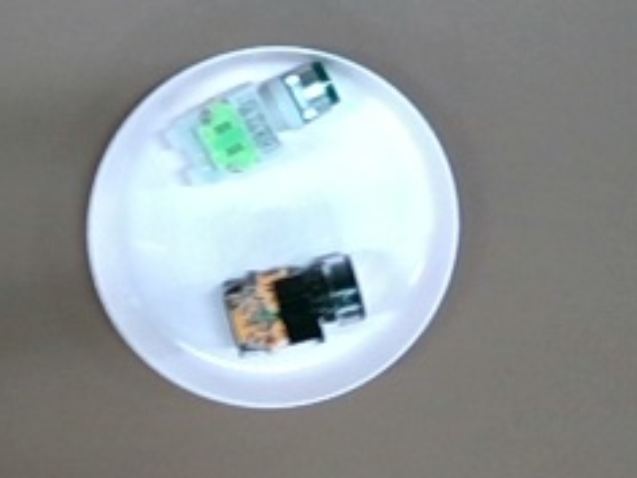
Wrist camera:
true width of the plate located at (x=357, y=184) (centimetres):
18.4
